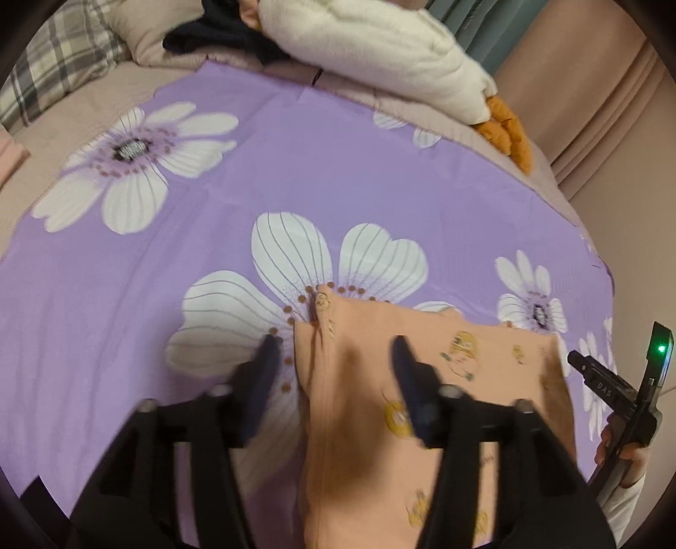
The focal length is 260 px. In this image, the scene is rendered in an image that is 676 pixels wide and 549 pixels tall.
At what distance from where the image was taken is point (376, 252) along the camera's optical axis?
0.24 meters

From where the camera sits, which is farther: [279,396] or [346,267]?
[346,267]

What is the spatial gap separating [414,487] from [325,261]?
18.4cm

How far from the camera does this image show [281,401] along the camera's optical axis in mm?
144

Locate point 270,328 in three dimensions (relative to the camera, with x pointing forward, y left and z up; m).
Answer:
(0.166, 0.045, -0.034)

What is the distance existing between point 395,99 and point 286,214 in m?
0.33

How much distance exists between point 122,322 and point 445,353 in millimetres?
242

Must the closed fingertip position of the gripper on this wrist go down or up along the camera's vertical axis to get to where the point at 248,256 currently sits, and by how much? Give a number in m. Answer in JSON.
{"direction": "up", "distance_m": 0.049}

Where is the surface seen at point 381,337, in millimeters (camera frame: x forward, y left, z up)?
(184, -31, -44)

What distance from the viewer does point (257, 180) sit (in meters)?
0.23

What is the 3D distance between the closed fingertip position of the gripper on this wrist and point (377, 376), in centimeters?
4.7

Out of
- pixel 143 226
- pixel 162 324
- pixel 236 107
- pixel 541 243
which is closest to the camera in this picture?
pixel 162 324

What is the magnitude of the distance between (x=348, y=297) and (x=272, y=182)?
134mm

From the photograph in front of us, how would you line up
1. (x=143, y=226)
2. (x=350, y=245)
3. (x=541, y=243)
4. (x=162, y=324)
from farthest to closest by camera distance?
(x=541, y=243) → (x=350, y=245) → (x=143, y=226) → (x=162, y=324)

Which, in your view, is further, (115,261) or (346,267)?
(346,267)

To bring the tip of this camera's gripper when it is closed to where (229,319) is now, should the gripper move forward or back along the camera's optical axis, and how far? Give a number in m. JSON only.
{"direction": "forward", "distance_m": 0.024}

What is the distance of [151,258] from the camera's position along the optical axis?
0.497 ft

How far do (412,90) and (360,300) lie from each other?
383 mm

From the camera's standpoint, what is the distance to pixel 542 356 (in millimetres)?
248

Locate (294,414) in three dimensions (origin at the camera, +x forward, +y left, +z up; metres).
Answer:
(0.142, 0.027, -0.085)

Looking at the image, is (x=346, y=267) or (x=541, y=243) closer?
(x=346, y=267)

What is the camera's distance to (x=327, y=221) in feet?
0.77

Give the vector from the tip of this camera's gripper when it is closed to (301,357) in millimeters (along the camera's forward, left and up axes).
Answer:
(28, 23, -17)

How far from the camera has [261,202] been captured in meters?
0.22

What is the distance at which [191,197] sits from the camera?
0.19m

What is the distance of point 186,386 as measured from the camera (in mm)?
124

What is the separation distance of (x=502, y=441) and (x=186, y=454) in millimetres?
155
